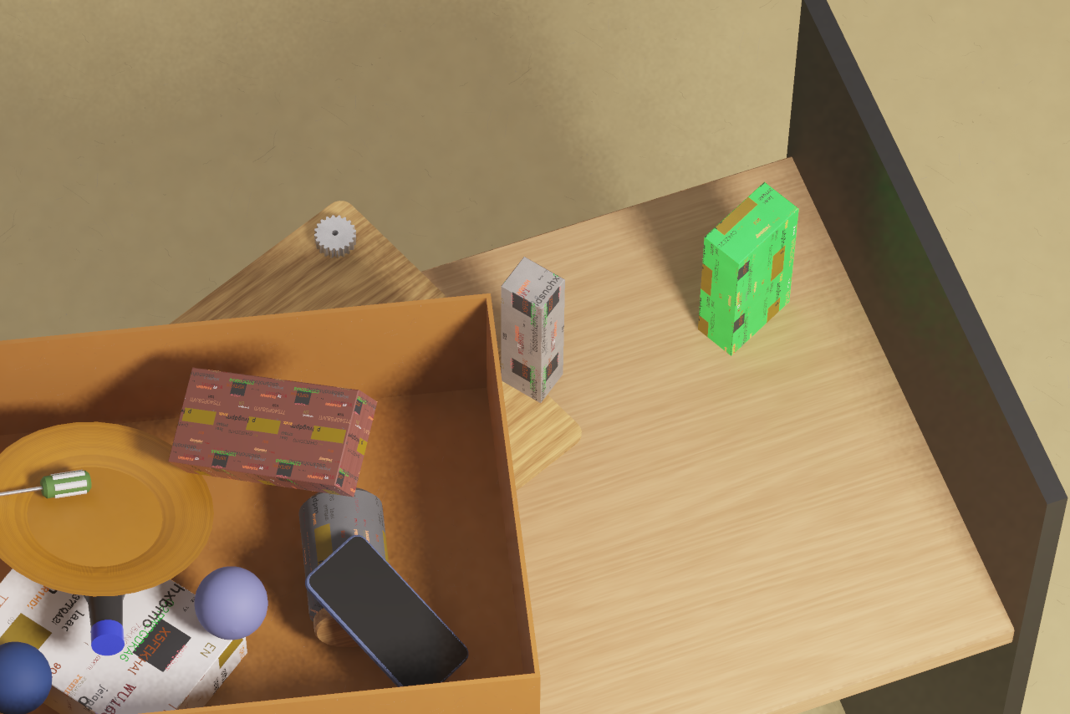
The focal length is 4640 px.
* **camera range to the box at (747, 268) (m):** 4.36
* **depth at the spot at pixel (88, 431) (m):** 4.31
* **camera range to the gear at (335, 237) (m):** 4.53
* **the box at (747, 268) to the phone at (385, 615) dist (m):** 0.48
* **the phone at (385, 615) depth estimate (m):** 4.25
